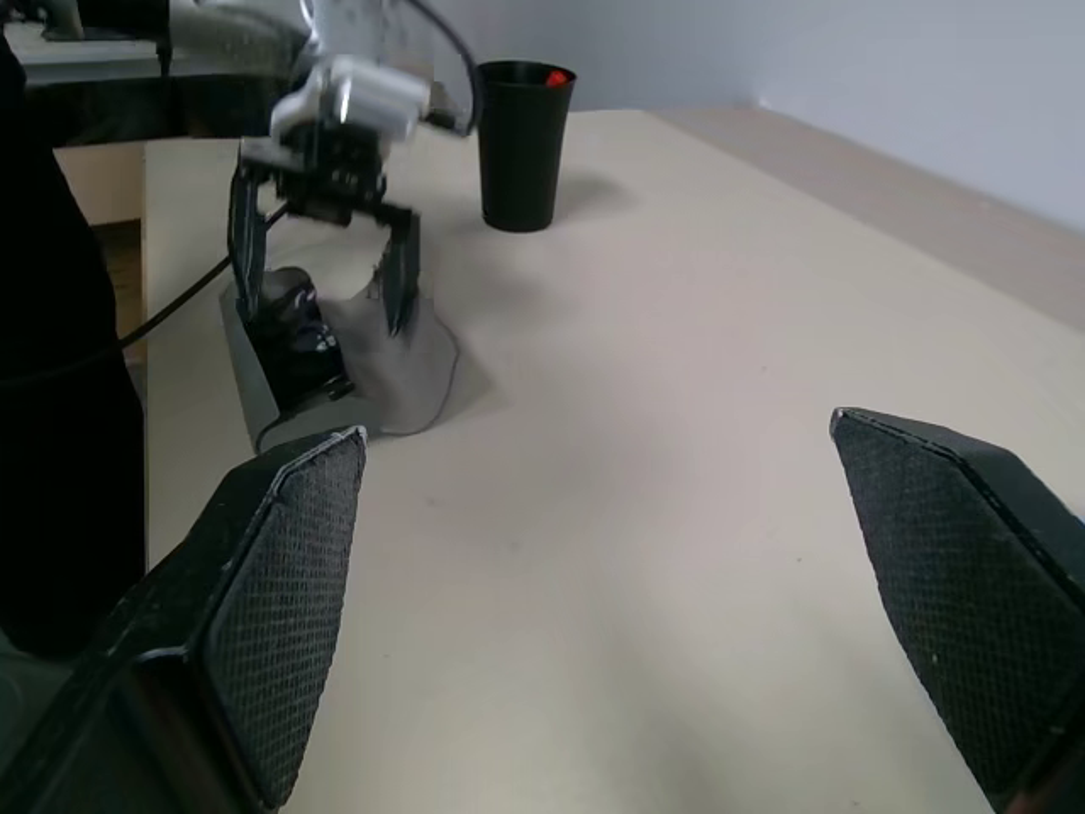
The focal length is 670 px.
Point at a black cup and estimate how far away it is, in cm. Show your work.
Location: (511, 202)
Opposite edges: (480, 146), (560, 146)
Apparent size = 560 - 480 = 80 px
Physical size ~ 6.1 cm
Distance = focal length * physical size / apparent size = 670 * 6.1 / 80 = 51.1 cm
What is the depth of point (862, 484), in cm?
9.4
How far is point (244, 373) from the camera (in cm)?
33.2
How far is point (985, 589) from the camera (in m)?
0.068
